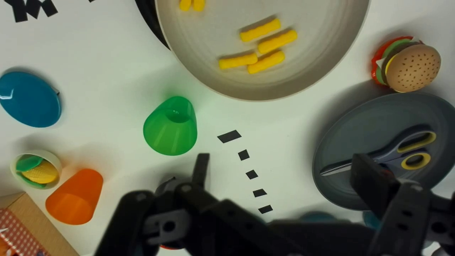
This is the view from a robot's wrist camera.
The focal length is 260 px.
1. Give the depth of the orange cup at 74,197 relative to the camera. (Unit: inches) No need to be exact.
Around 17 in.
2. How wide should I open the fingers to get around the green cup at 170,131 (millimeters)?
roughly 89 mm
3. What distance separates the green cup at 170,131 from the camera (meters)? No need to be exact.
It's about 0.38 m away.
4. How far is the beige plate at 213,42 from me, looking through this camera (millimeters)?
359 mm, roughly.
